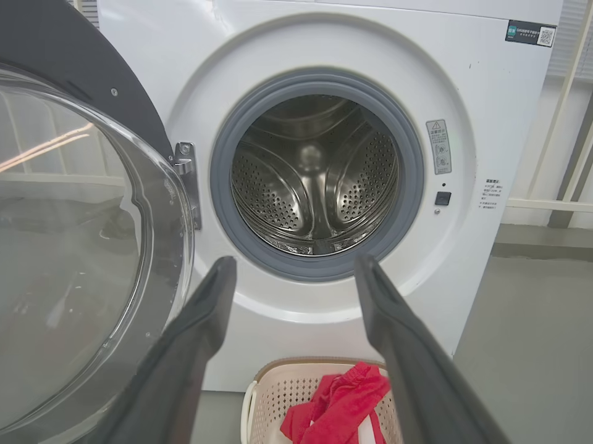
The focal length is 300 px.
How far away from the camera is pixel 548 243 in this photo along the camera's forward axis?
130.5 cm

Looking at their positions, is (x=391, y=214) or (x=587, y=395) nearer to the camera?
(x=391, y=214)

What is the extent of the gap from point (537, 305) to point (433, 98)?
1.061 m

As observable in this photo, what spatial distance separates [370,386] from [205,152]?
0.463 m

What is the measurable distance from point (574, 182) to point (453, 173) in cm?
120.0

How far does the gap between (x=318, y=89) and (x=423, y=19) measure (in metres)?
0.150

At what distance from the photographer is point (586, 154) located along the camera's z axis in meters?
1.164

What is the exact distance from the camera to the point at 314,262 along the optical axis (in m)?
0.528

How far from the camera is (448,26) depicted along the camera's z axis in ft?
1.200

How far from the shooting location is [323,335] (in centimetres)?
56.2

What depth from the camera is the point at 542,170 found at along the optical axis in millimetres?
1256

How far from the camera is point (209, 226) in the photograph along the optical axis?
0.491m

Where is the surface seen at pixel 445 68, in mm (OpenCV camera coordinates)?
(191, -197, 386)

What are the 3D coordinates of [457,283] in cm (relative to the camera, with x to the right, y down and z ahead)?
(26.9, 10.4, 49.3)

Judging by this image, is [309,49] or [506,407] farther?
[506,407]

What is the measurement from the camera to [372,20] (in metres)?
0.378

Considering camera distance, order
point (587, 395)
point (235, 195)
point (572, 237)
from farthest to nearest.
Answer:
point (572, 237) → point (587, 395) → point (235, 195)

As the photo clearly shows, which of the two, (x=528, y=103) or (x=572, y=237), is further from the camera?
(x=572, y=237)

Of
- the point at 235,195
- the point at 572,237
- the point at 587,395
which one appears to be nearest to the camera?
the point at 235,195

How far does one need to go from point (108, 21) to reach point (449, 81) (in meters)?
0.445

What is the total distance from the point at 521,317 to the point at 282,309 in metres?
0.909

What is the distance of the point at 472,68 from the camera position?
1.247ft

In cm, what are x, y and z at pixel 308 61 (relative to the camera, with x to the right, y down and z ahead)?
(1.7, -21.7, 41.1)
